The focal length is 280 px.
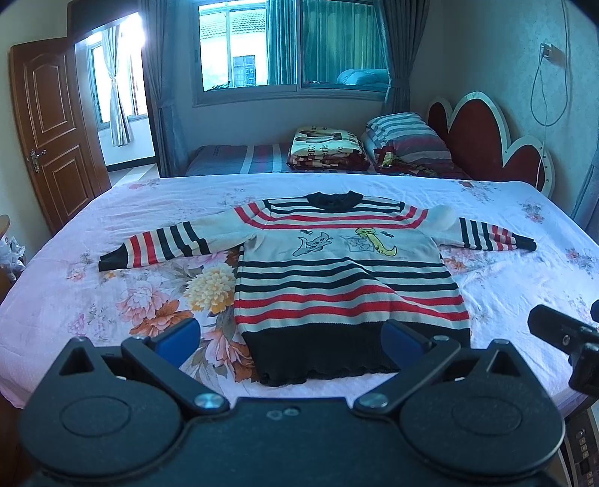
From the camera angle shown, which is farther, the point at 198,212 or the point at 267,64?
the point at 267,64

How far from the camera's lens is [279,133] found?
82.40 inches

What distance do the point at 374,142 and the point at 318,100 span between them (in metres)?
0.587

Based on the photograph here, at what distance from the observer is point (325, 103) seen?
6.515ft

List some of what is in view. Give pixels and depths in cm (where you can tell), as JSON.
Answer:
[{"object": "small striped sweater", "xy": [344, 277], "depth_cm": 49.2}, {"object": "red headboard", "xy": [487, 146], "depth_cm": 136.3}, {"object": "bed", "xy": [75, 300], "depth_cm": 42.4}, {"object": "brown door", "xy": [52, 127]}]

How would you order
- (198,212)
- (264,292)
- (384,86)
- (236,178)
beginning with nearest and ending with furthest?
1. (264,292)
2. (198,212)
3. (236,178)
4. (384,86)

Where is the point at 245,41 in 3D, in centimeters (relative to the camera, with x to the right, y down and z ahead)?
(-38.3, -178.3, 180.7)

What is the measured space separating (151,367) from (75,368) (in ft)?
0.113

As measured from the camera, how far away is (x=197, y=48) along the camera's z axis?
1.648m

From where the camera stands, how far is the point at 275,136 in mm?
2108

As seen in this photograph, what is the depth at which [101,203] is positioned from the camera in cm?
75.4

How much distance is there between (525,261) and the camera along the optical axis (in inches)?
20.92

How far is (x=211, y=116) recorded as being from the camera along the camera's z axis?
1964mm

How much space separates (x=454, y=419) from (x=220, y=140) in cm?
233.2

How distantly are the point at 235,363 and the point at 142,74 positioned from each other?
2204 millimetres

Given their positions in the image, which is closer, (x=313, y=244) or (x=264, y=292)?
(x=264, y=292)

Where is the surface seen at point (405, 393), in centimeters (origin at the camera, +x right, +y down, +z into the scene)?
(3.0, 3.6, 6.3)

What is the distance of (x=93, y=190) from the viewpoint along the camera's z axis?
6.661ft
